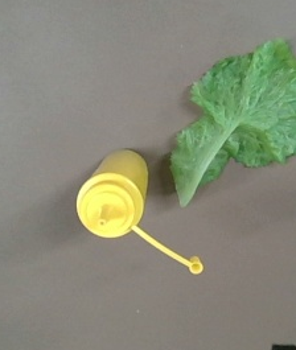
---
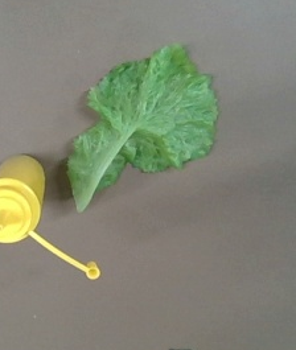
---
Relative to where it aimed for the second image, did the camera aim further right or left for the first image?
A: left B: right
A: left
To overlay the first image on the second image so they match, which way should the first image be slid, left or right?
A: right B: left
B: left
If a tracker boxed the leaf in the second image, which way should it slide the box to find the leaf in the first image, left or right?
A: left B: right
B: right
